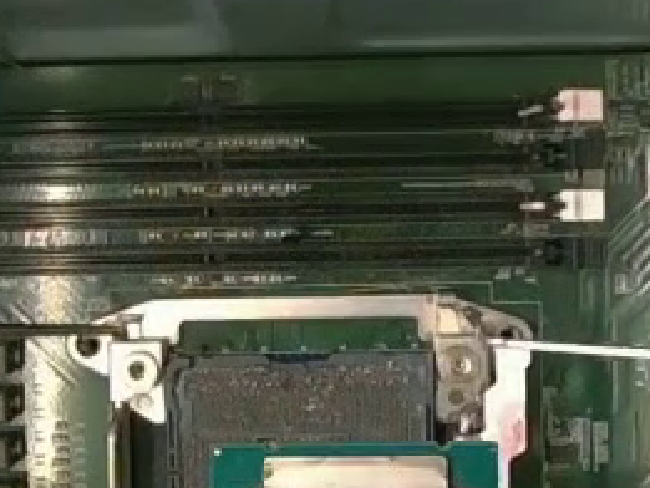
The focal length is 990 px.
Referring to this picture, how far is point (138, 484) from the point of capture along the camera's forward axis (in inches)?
8.65

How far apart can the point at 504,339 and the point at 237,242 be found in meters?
0.063

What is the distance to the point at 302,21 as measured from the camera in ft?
0.606

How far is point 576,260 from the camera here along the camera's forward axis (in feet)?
0.670

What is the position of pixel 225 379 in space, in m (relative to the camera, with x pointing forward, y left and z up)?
(0.218, 0.022, -0.030)

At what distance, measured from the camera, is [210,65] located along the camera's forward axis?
8.63 inches

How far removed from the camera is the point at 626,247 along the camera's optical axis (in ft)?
0.727

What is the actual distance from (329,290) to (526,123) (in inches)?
2.22

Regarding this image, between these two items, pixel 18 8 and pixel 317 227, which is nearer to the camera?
pixel 18 8

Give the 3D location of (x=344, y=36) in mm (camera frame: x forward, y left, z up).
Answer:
(204, -4, 43)

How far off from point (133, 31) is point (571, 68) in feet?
0.316

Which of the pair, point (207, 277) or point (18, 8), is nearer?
point (18, 8)

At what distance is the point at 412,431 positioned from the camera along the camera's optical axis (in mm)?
218

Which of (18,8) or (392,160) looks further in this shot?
(392,160)

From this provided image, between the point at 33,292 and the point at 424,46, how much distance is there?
102mm

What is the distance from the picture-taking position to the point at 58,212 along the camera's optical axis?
0.719 feet

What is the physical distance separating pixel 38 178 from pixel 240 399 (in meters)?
0.067

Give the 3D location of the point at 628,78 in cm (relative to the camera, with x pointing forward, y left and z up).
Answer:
(22.1, -6.8, 3.7)

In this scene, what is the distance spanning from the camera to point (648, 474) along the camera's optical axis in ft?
0.732

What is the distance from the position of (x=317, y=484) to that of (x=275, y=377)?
0.064m

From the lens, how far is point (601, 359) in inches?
8.75
